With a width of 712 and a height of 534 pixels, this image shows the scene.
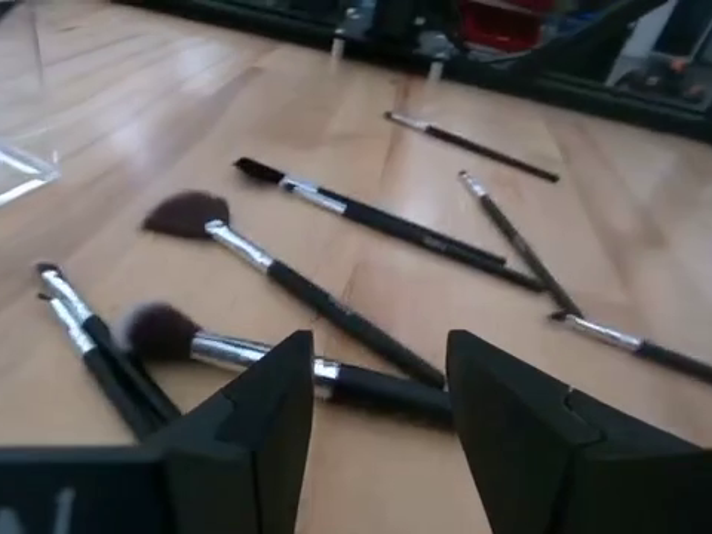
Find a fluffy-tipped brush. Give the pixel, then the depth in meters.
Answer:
(233, 352), 0.152 meters

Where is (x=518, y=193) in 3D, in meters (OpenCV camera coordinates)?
(0.105, -0.048, 0.316)

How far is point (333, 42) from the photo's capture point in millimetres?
513

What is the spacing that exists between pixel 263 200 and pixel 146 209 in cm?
5.7

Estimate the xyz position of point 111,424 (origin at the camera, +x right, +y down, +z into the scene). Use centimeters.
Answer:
(-7.0, 4.5, 13.3)

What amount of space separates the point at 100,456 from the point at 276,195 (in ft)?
0.742

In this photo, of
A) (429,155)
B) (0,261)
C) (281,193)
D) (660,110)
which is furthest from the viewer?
(660,110)

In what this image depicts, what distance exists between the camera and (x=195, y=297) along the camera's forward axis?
18.1 cm

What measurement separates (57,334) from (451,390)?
13.1cm

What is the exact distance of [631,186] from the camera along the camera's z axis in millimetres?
370

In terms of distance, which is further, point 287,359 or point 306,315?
point 306,315

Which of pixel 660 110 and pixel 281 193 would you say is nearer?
pixel 281 193

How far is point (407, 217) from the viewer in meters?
0.262

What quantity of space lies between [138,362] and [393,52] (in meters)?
0.454

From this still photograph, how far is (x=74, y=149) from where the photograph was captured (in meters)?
0.252

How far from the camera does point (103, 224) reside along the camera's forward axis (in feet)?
0.673

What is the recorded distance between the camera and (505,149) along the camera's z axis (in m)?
0.379

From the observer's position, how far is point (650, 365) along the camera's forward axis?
0.203 m
